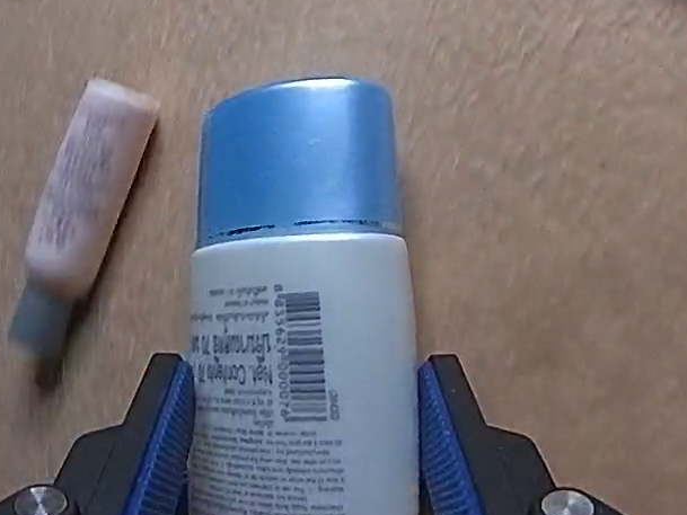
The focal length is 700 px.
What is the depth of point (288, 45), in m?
0.17
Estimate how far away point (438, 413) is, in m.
0.10
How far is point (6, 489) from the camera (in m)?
0.18
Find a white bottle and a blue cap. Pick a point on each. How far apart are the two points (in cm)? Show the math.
White bottle: at (300, 265), depth: about 11.4 cm
Blue cap: at (300, 152), depth: about 12.0 cm
Difference across the image: about 1.9 cm
Depth difference = 12.0 - 11.4 = 0.6 cm
Total distance = sqrt(difference across the image^2 + depth difference^2) = sqrt(1.9^2 + 0.6^2) = 2.0 cm
